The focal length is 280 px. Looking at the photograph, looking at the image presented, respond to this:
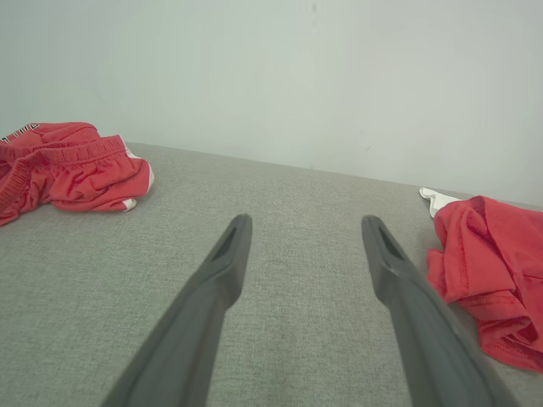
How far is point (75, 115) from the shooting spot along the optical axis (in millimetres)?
631

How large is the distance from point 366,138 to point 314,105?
144 mm

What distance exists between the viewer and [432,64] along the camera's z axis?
0.549 m

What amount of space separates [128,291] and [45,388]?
73 mm

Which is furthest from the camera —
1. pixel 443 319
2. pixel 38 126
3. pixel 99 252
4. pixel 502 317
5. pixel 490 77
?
pixel 490 77

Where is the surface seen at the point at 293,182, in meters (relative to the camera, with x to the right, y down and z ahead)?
(0.033, -0.031, 0.400)

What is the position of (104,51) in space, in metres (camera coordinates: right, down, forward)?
(-0.327, -0.301, 0.569)

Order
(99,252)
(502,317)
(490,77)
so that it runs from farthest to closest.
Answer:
(490,77)
(99,252)
(502,317)

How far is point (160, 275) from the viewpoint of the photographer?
0.230 m

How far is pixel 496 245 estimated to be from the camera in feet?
0.779

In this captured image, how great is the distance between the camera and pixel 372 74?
1.851 feet

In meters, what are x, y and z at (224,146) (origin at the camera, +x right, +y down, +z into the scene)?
(-0.106, -0.132, 0.651)

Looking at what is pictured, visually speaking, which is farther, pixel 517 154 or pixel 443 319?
pixel 517 154

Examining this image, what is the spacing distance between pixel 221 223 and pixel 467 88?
2.025 ft

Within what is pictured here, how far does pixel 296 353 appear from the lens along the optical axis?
186 mm

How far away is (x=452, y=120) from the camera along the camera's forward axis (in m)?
0.598

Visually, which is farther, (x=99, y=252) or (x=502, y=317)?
(x=99, y=252)

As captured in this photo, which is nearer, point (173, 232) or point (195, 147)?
point (173, 232)

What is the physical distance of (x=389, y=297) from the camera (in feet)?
0.255

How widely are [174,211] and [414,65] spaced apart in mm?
558

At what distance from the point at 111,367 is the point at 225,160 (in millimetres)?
325

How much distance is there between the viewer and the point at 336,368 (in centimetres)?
18.0

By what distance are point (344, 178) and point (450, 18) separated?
40.4cm
